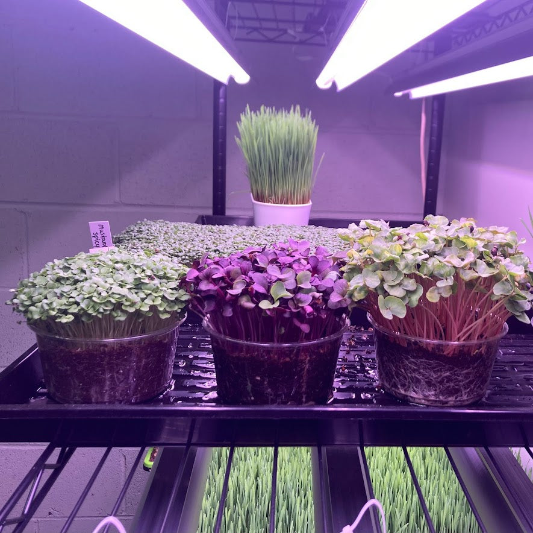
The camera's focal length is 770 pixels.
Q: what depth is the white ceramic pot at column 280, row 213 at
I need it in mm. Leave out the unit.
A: 992
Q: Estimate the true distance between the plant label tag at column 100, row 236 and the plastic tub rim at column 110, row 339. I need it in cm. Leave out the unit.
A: 21.6
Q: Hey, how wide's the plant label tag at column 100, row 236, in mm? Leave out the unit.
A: 21
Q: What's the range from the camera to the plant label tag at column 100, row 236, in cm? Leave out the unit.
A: 81.0
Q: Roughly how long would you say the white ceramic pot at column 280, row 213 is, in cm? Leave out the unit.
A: 7.3
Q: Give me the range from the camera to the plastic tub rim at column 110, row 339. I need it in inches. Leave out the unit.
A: 24.4
